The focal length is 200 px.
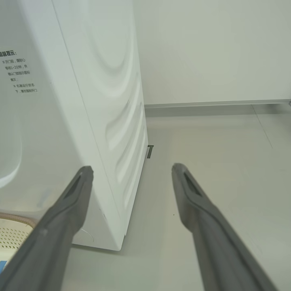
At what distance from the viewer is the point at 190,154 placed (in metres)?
0.753

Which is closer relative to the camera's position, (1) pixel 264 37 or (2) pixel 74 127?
(2) pixel 74 127

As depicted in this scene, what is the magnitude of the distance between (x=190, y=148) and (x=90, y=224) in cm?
49.6

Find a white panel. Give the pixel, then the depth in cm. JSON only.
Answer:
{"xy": [218, 52], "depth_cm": 73.6}

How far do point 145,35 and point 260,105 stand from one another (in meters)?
0.630

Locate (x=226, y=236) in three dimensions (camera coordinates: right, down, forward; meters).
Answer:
(0.028, 0.031, 0.069)

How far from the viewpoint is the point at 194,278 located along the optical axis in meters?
0.439

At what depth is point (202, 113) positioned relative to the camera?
3.143ft

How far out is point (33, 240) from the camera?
63mm

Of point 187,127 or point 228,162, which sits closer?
point 228,162

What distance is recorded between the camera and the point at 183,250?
0.488 m

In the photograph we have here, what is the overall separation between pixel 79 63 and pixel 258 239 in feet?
1.806

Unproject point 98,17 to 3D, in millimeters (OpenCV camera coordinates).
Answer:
(-74, -203, 303)

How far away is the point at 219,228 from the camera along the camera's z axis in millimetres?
72

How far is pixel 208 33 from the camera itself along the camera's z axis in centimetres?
69.9

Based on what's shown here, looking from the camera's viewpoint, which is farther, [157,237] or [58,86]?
[157,237]

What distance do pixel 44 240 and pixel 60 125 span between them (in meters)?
0.206

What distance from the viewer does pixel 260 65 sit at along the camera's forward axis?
2.460 feet
